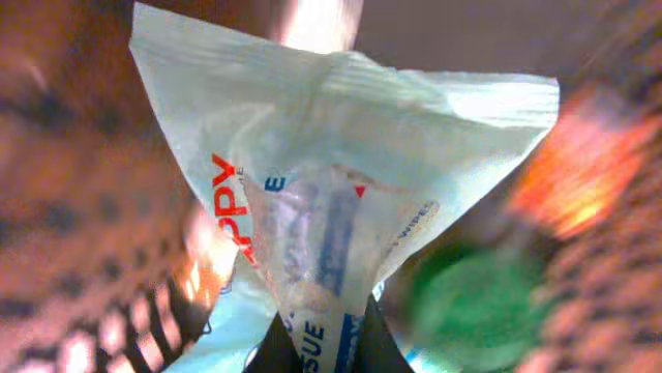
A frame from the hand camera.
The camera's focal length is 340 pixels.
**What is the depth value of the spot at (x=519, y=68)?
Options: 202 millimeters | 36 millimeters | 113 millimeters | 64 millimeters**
202 millimeters

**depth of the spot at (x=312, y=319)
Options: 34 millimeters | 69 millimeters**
69 millimeters

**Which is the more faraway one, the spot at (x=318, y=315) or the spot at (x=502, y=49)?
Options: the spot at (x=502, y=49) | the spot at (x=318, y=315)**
the spot at (x=502, y=49)

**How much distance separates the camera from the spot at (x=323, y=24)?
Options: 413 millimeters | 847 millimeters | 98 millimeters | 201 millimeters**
201 millimeters

